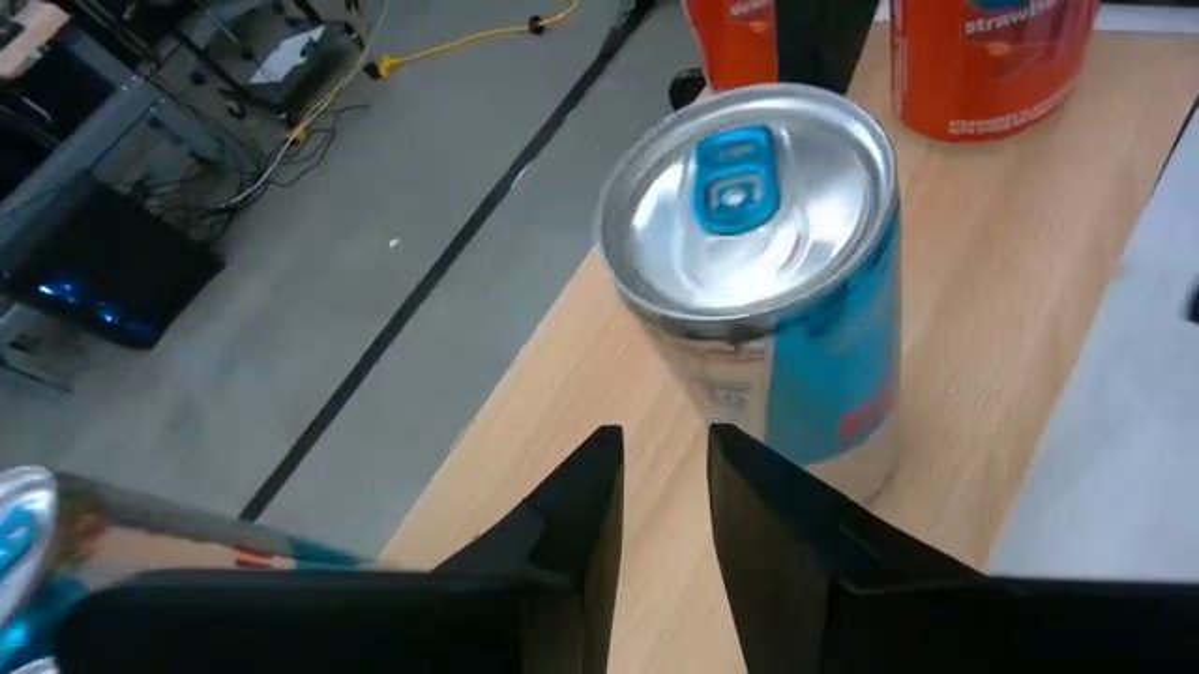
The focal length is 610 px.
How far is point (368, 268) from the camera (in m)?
2.02
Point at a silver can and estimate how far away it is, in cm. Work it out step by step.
Location: (746, 212)
Opposite edges: (621, 293), (898, 293)
Apparent size = 898 - 621 = 277 px
True size: about 4.8 cm
Distance from the camera = focal length * true size / apparent size = 610 * 4.8 / 277 = 10.6 cm
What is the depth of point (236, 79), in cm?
306.4
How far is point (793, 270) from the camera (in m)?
0.09
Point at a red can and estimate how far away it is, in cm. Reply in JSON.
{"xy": [984, 53], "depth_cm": 20.4}
